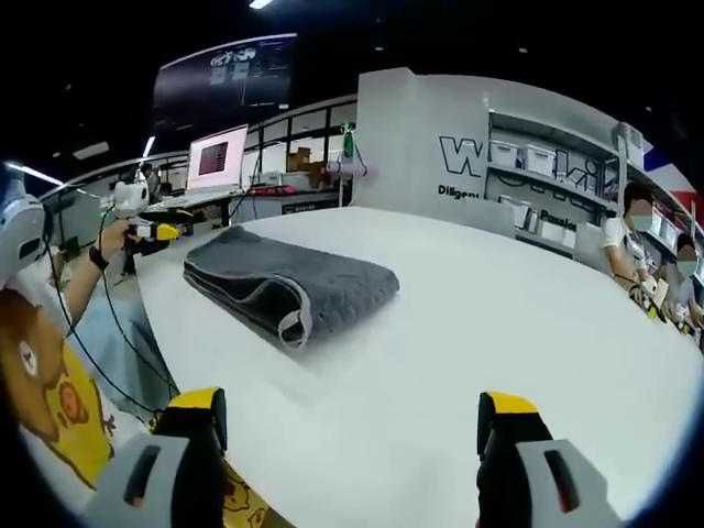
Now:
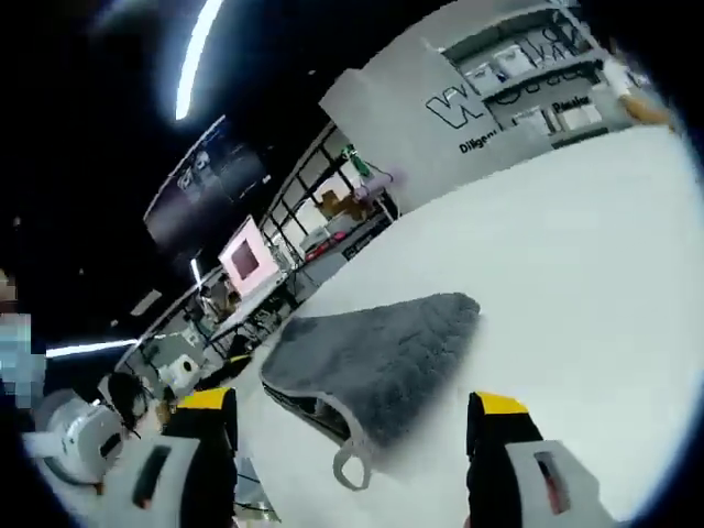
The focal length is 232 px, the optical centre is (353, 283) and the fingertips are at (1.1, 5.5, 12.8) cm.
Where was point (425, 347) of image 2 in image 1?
[361, 286]
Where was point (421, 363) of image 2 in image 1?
[358, 292]
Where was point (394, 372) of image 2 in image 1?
[339, 287]
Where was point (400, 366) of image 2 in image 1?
[344, 287]
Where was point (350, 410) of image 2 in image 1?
[305, 292]
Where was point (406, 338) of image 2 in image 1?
[346, 275]
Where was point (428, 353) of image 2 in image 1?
[363, 291]
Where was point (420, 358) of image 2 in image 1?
[357, 290]
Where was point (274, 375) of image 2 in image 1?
[201, 261]
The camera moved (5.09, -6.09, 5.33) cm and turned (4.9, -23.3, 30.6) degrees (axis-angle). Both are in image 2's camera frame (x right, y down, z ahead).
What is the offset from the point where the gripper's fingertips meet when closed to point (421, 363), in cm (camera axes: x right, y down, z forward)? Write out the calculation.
In image 1: (358, 292)
Lens distortion: small
Without the rotation = (358, 292) rotated by (-4.9, 23.3, -30.6) degrees = (465, 282)
Disparity in y = 282 − 363 = -81 px
Pixels from centre = 282 − 283 = -1 px
Depth = (focal length × move down − pixels from centre × move ahead) ÷ disparity = (232 × (-6.09) − (-1) × 5.33) ÷ (-81) = (-1412.88 − (-5.33)) ÷ (-81) = -1407.55 ÷ (-81) = 17.4 cm
Right of the camera ≈ 5.5 cm
Down from the camera ≈ 6.4 cm
From the fingertips = (right, down, depth) − fingertips = (5.5, 6.4, 17.4) − (1.1, 5.5, 12.8) = (4.4, 0.9, 4.6) cm
Is that point where the fingertips would close? no
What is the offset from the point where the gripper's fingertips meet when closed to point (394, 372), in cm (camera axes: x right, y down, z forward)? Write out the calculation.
In image 1: (339, 287)
Lens distortion: small
Without the rotation = (339, 287) rotated by (-4.9, 23.3, -30.6) degrees = (442, 288)
Disparity in y = 288 − 372 = -84 px
Pixels from centre = 288 − 283 = 5 px
Depth = (focal length × move down − pixels from centre × move ahead) ÷ disparity = (232 × (-6.09) − 5 × 5.33) ÷ (-84) = (-1412.88 − 26.65) ÷ (-84) = -1439.53 ÷ (-84) = 17.1 cm
Right of the camera ≈ 3.2 cm
Down from the camera ≈ 7.0 cm
From the fingertips = (right, down, depth) − fingertips = (3.2, 7.0, 17.1) − (1.1, 5.5, 12.8) = (2.1, 1.5, 4.3) cm
Is that point where the fingertips would close? no
